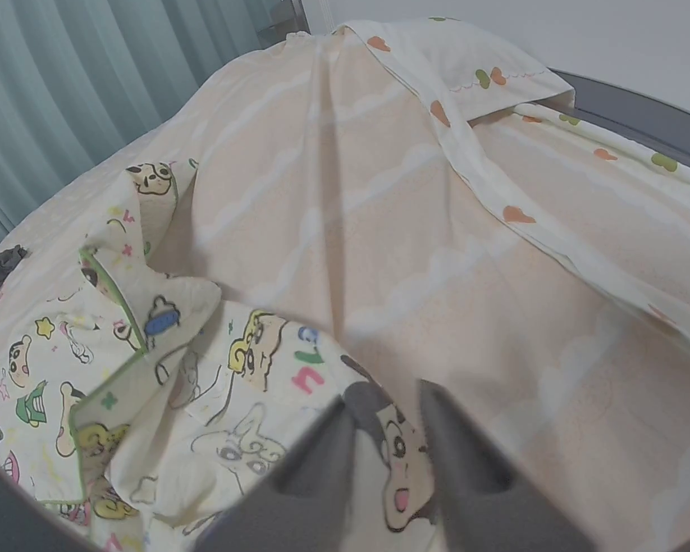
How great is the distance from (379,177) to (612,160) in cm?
21.4

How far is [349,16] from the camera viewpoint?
0.58 m

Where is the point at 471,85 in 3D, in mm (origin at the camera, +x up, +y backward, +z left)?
(198, -245, -130)

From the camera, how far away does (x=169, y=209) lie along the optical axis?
234 millimetres

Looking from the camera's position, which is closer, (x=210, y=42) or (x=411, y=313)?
(x=411, y=313)

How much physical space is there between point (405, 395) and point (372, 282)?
5.8cm

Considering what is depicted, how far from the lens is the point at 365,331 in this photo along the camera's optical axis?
13.7 cm

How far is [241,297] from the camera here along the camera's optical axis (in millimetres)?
170

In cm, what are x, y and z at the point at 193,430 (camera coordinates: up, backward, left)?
(-7.3, -12.3, 7.1)

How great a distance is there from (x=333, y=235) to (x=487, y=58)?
0.28m

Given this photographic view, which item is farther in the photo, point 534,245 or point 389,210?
point 389,210

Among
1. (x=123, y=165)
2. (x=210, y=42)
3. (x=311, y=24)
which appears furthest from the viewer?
(x=210, y=42)

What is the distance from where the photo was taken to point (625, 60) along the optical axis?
0.516 feet

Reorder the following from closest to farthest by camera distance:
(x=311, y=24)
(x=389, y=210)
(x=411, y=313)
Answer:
(x=411, y=313) < (x=389, y=210) < (x=311, y=24)

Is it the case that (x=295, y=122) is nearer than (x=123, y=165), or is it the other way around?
(x=295, y=122)

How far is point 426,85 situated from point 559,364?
0.22 meters

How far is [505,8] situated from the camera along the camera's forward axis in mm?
241

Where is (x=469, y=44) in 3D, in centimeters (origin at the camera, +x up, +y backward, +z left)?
(25.1, -23.6, -13.0)

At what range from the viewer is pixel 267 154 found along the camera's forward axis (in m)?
0.21

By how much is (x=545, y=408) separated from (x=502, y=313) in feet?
0.15

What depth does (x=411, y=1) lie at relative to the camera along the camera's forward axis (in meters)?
0.37

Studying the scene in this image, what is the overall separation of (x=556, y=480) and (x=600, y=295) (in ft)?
0.29

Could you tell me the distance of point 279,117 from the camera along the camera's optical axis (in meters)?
0.22
